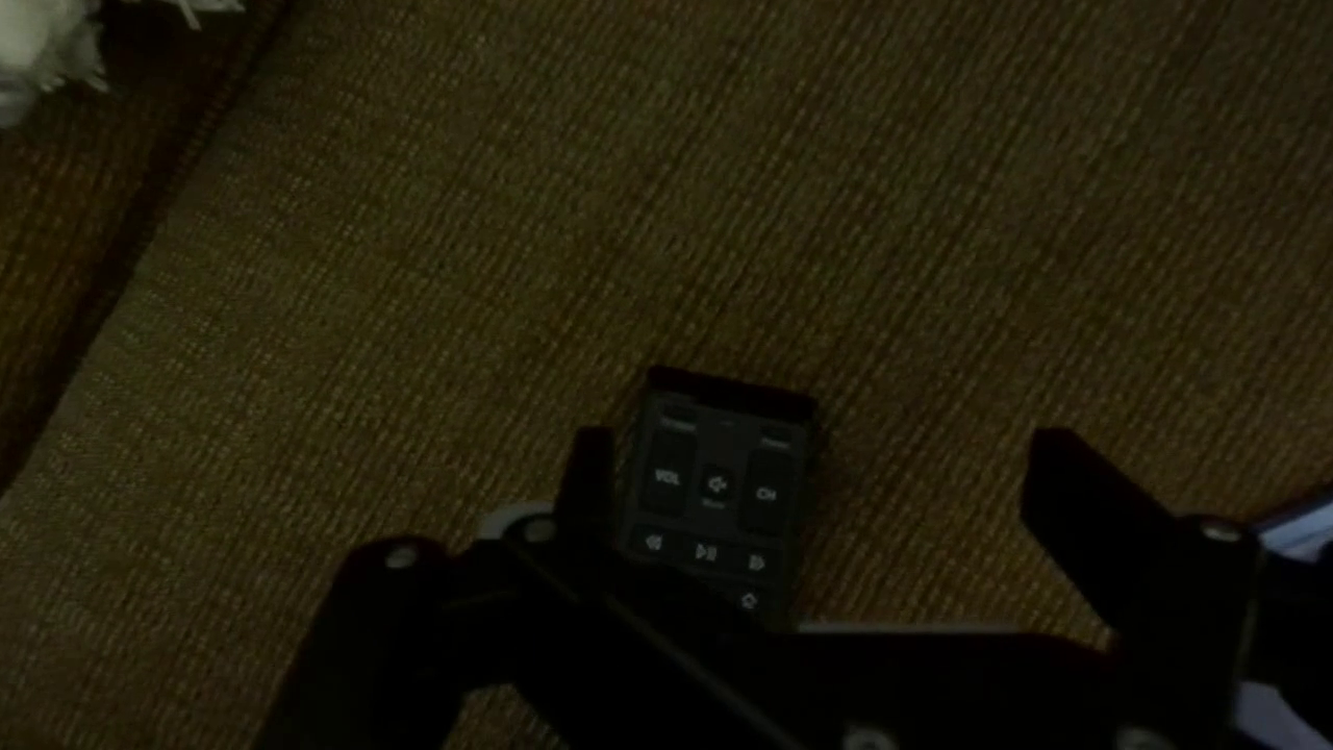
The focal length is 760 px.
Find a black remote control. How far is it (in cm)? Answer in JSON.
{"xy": [714, 503], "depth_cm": 18.7}
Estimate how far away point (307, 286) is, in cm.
21.7
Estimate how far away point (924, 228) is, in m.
0.20
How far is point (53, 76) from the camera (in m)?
0.17
